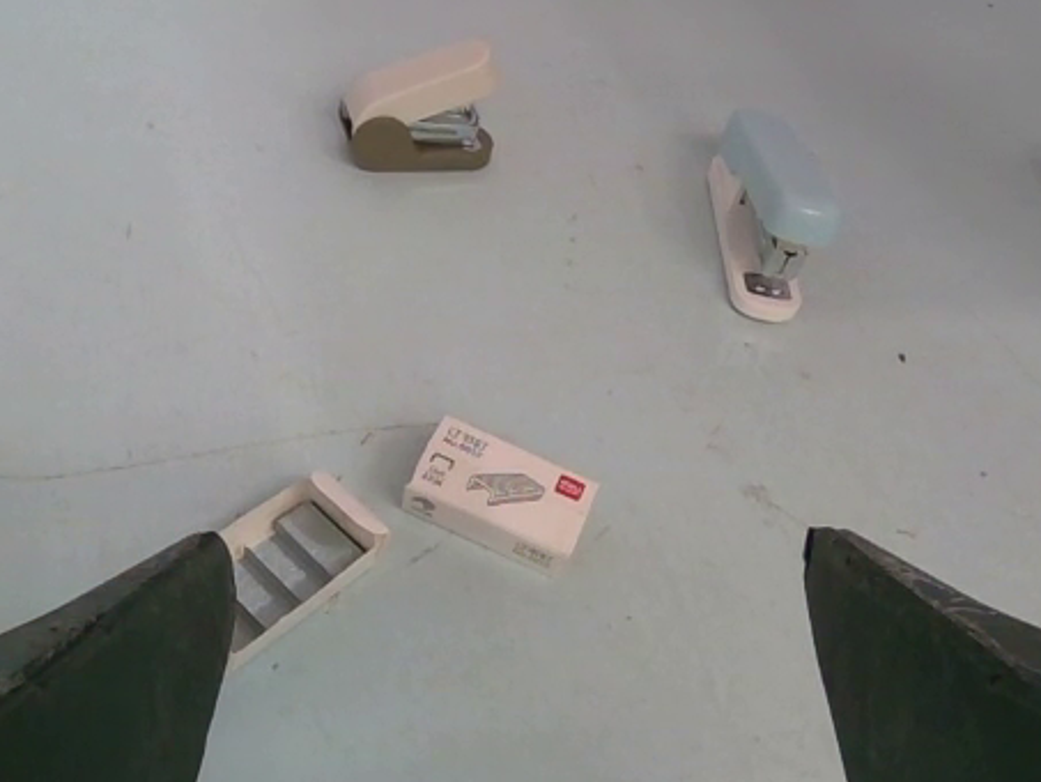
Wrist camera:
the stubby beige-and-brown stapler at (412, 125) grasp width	2.2 inches.
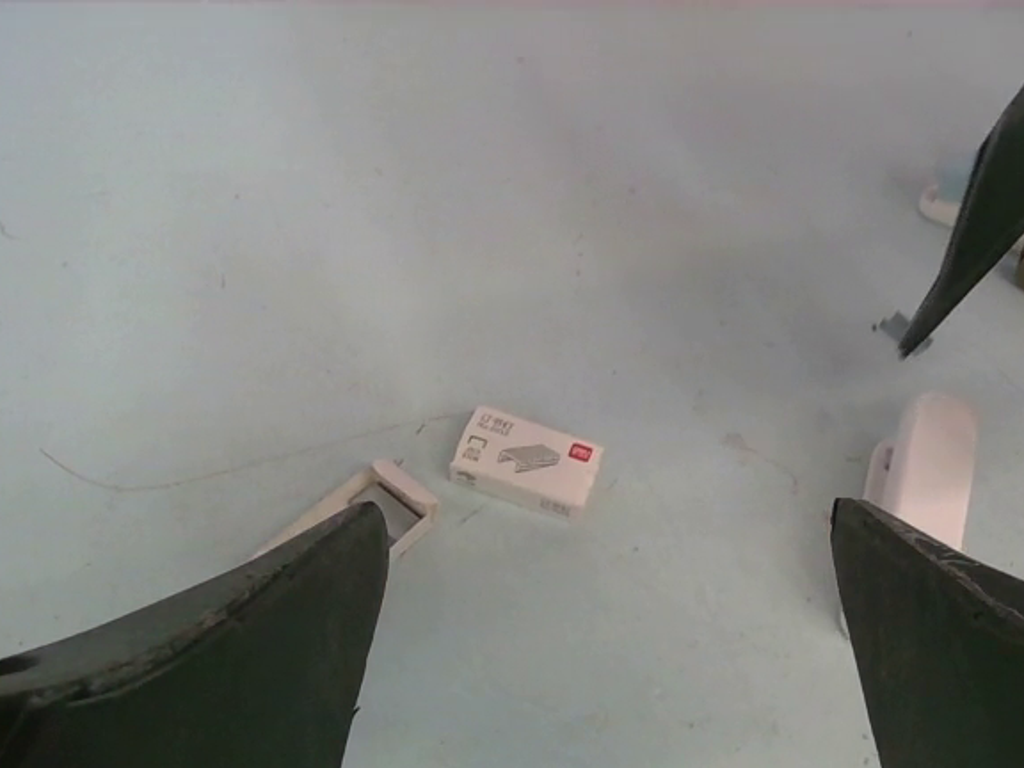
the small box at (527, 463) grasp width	1.3 inches.
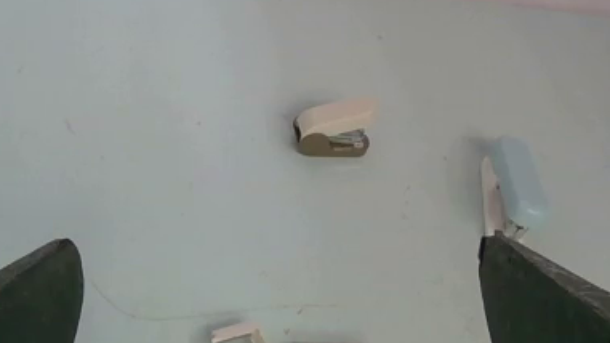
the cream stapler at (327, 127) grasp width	2.3 inches.
